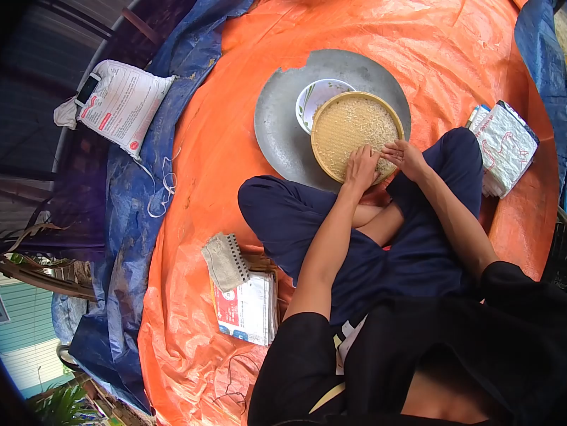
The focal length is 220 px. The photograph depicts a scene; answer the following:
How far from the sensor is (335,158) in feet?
1.926

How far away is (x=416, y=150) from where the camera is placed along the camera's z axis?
0.419m

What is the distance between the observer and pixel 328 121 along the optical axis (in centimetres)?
55.9

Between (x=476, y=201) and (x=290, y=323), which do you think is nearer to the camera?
(x=290, y=323)

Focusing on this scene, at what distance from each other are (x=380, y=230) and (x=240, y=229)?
0.430 m

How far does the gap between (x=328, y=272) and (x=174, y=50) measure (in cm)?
113.4

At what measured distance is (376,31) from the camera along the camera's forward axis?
0.541m

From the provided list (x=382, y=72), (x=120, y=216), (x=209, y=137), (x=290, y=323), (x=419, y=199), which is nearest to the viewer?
(x=290, y=323)

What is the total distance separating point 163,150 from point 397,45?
1.033 metres

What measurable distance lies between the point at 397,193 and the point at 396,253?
19.0cm

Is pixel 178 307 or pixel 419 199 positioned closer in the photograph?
pixel 419 199

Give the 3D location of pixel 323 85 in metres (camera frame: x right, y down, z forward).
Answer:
(0.118, -0.389, 0.578)

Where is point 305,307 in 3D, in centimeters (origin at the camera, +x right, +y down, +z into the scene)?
(3.1, 14.0, 30.2)

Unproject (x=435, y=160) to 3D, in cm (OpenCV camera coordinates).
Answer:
(37.1, -12.8, 42.8)

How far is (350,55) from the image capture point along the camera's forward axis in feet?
1.823

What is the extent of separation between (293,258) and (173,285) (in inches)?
24.32

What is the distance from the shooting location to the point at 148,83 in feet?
2.329

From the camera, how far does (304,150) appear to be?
673mm

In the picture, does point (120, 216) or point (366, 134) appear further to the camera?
point (120, 216)

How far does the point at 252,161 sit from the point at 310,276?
1.523 feet

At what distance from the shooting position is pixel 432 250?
378 mm

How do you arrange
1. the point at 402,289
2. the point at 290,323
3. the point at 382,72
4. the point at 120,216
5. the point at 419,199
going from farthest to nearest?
the point at 120,216 > the point at 382,72 > the point at 419,199 > the point at 402,289 > the point at 290,323

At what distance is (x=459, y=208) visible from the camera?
1.094 ft
